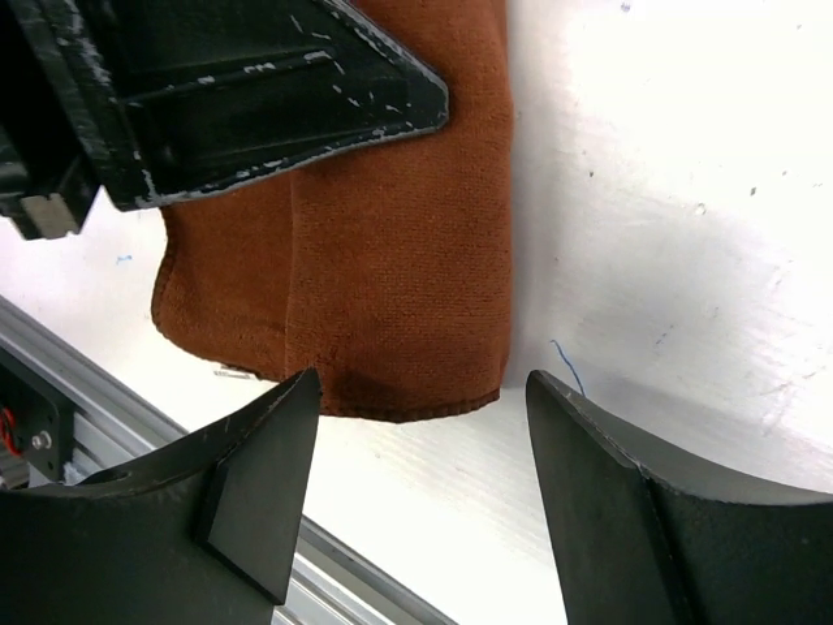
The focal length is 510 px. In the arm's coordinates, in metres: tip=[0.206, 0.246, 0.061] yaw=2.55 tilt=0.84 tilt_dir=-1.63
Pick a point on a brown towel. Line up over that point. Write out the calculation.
Brown towel: pixel (388, 298)
Spot straight below the gripper: (441, 372)
Error right in the image ~ -0.013 m
Error up in the image ~ 0.024 m
Image right, in the arm's axes = (cos(yaw), sin(yaw)) = (cos(2.55), sin(2.55)) = (-0.830, 0.558)
Image up, in the arm's axes = (-sin(yaw), cos(yaw)) = (-0.558, -0.830)
Move = error right * image right + error up * image up = -0.013 * (-0.830, 0.558) + 0.024 * (-0.558, -0.830) = (-0.003, -0.027) m
Target = tip + move = (0.206, 0.246) + (-0.003, -0.027) = (0.203, 0.219) m
Distance to move = sqrt((-0.003)**2 + (-0.027)**2) = 0.027 m
Lined up to begin with (within 0.02 m)? 0.027 >= 0.02, so no
